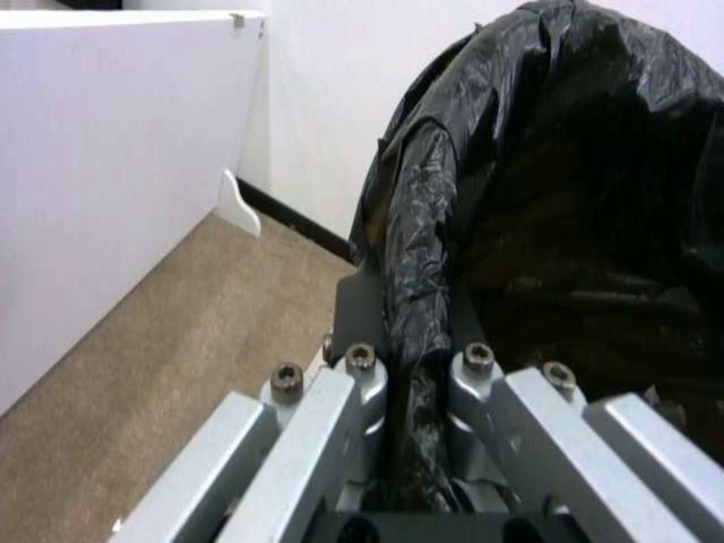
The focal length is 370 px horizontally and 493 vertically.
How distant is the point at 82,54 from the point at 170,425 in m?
0.43

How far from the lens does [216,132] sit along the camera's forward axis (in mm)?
864

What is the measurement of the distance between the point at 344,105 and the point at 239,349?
1.836 ft

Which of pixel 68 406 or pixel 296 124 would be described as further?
pixel 296 124

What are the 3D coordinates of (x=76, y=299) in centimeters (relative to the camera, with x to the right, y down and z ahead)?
(-45.7, 3.7, 58.1)

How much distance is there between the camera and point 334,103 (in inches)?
39.63

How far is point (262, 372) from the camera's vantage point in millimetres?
763

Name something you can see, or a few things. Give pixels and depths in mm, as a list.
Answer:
- bin (603, 188): 173 mm

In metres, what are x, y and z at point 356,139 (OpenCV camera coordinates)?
(-0.015, -0.274, 1.036)

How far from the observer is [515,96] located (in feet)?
0.43

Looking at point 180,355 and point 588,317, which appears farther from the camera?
point 180,355

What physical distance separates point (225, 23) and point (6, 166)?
0.46m

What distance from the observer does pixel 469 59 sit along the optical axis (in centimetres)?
12.3

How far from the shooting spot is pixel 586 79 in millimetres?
144

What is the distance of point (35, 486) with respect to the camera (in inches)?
19.23

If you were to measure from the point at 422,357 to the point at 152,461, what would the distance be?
622mm

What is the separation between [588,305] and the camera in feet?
0.61

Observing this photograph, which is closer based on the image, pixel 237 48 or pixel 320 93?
pixel 237 48
